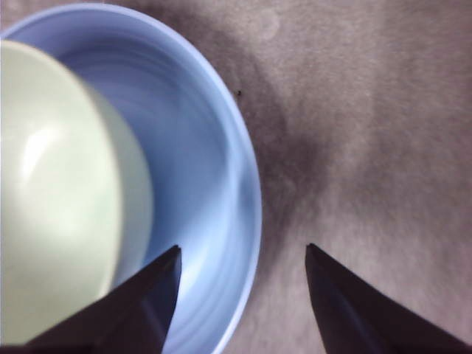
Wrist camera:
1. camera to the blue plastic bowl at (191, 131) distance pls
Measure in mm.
It's about 167 mm away.
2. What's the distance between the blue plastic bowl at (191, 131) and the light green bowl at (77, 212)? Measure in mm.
About 79 mm apart.
